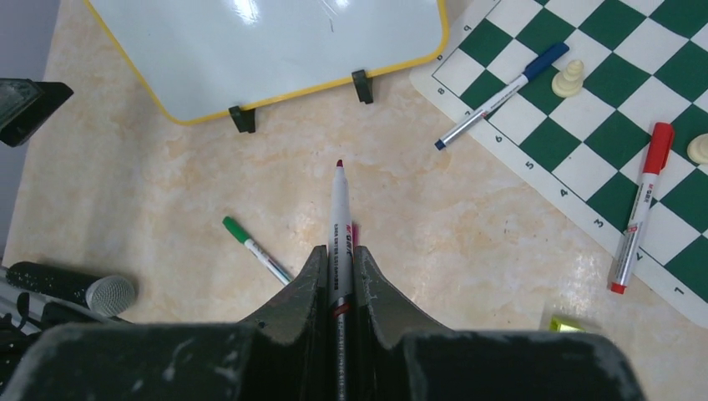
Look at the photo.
Give me the depth of pixel x=434, y=303. Measure in millimetres. Reply in plain English. -> Its depth is about 346 millimetres.
how much further is pixel x=241, y=78 than pixel x=689, y=244 from the cam
Measure in millimetres. Reply in plain English. -> 113 millimetres farther.
Pixel x=482, y=179 is it farther from camera than pixel x=157, y=199? True or false? -> False.
does pixel x=432, y=20 sit further than 150 millimetres away from the lens
True or false? -> True.
